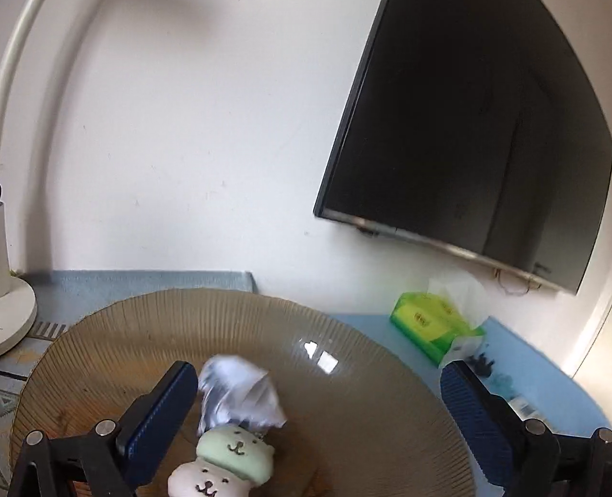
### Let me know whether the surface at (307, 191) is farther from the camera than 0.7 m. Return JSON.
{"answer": false}

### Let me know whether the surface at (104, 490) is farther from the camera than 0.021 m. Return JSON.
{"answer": true}

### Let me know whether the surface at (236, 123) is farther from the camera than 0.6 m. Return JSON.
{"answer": false}

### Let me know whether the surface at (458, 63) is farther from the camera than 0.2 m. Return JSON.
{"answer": true}

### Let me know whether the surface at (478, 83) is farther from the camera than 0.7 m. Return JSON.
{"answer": false}

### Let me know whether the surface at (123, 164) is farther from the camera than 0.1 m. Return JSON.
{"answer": true}

